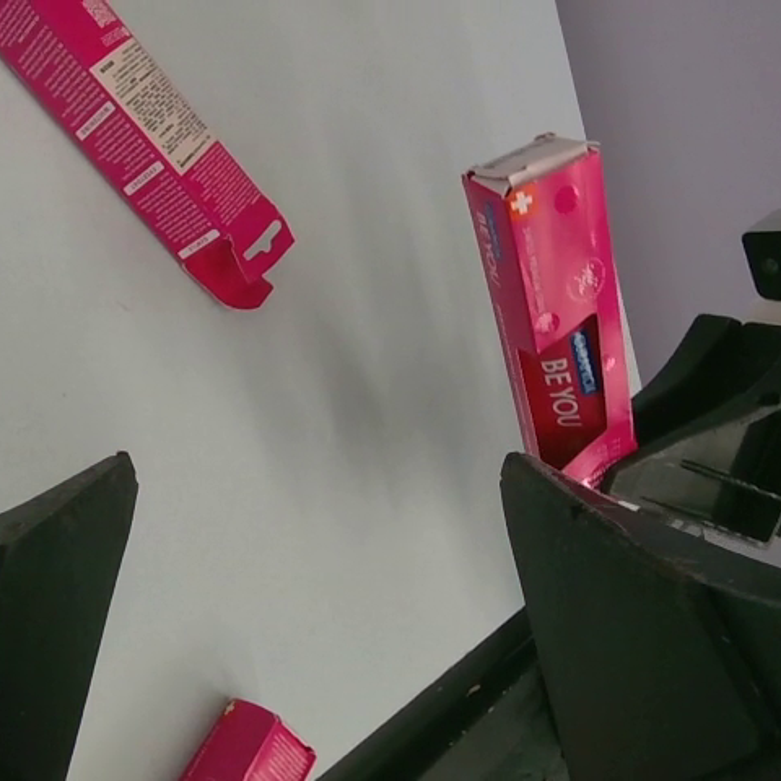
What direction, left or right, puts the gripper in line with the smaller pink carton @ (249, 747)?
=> left
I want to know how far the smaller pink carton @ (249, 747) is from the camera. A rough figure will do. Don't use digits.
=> eleven inches
